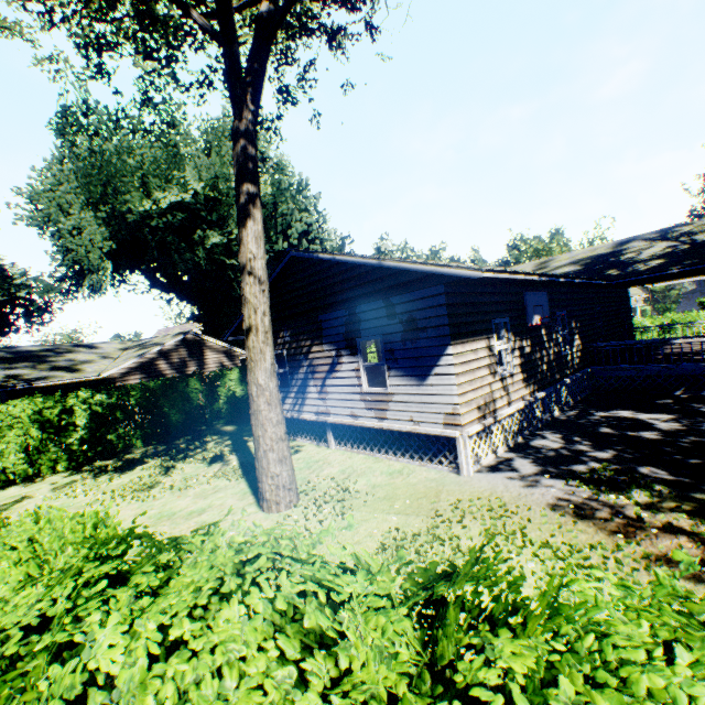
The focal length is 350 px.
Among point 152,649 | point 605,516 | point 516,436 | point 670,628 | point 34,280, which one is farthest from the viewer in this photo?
point 34,280

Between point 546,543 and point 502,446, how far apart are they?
435 centimetres

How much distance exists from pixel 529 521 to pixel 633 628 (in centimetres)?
532

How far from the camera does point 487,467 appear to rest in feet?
28.1

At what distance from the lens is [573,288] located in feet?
47.1

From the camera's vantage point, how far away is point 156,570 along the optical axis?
8.67 feet

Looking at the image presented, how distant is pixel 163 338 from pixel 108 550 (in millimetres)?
24015

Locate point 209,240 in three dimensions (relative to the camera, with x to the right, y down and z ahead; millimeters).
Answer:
(-9618, -7538, 23766)

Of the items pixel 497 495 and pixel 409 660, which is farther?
pixel 497 495

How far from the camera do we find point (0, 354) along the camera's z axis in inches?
719

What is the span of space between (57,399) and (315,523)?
13.4 meters

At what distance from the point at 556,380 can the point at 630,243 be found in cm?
916

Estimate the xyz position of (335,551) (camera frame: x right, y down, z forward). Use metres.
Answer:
(-0.10, 1.20, 2.13)

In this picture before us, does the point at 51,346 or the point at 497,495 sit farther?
the point at 51,346

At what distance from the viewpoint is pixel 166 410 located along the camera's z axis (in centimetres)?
1670

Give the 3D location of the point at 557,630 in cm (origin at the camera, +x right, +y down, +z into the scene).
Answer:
(89, 120, 152)

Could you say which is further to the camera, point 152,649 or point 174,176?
point 174,176

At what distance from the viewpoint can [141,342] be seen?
984 inches

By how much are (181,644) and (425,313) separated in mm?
7459

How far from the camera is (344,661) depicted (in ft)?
5.08

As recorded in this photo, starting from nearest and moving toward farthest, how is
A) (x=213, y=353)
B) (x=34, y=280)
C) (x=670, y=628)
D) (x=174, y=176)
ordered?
(x=670, y=628), (x=174, y=176), (x=213, y=353), (x=34, y=280)

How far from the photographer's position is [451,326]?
26.7ft

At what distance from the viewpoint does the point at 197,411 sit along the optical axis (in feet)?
57.6
